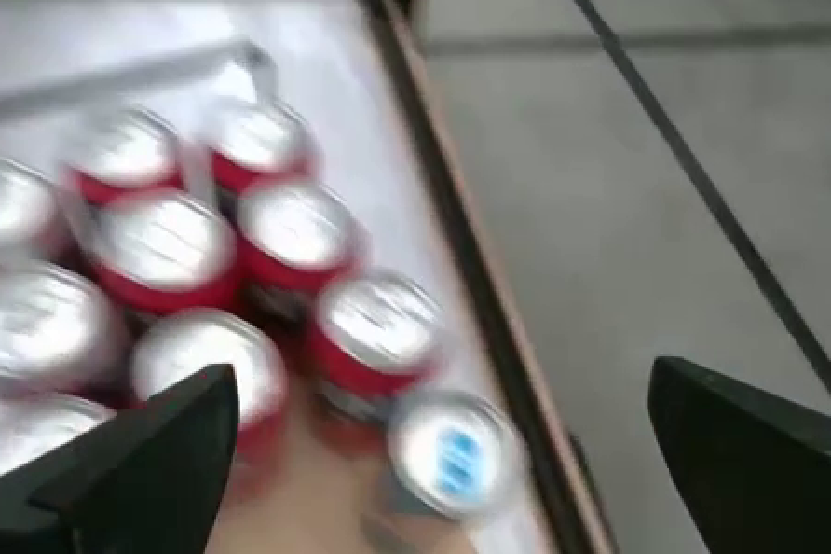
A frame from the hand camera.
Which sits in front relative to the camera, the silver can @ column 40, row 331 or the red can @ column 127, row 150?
the silver can
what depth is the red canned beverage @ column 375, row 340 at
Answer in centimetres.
approximately 28.0 cm
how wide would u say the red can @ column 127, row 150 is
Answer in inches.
approximately 2.2 in
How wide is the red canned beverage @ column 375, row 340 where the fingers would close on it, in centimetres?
approximately 5.9 cm
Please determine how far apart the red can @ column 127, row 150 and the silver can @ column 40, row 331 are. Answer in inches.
approximately 4.3 in
